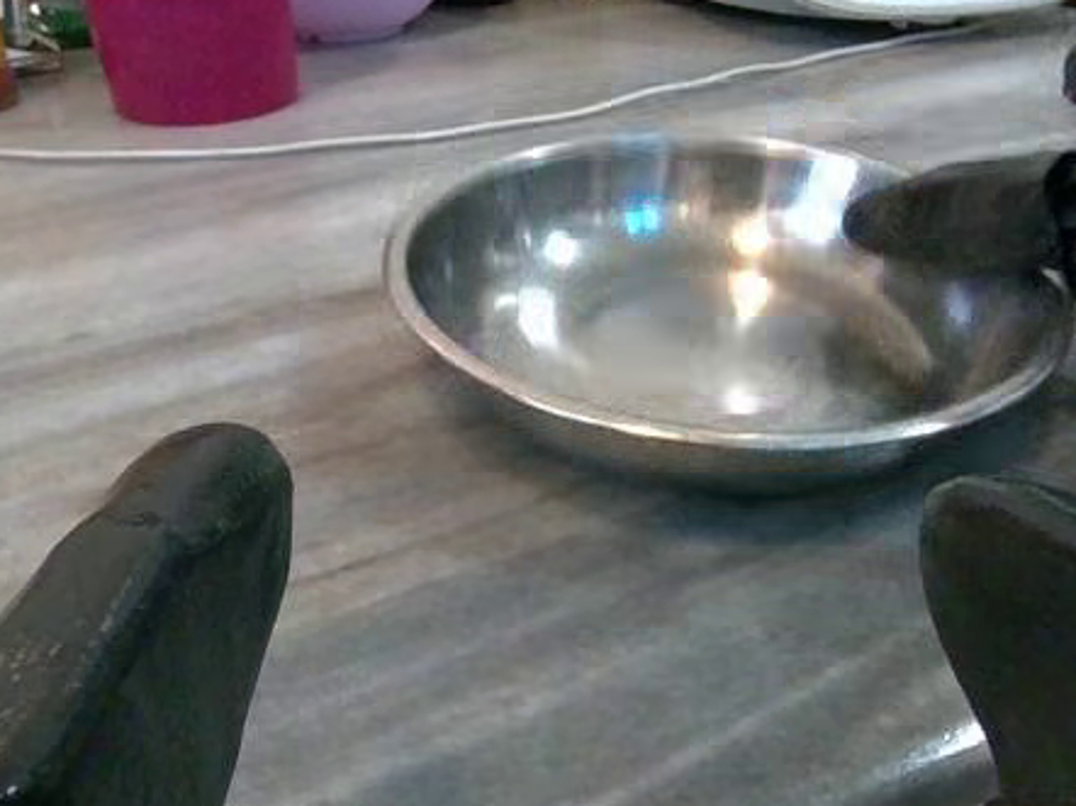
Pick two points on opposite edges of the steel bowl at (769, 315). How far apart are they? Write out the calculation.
Actual size ~ 14.6 cm
Edge pixels: (393, 299), (1072, 328)
Size in the image = sqrt((1072 - 393)**2 + (328 - 299)**2) = 680 px
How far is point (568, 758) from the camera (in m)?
0.153
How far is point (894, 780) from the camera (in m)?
0.150
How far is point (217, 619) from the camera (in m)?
0.078
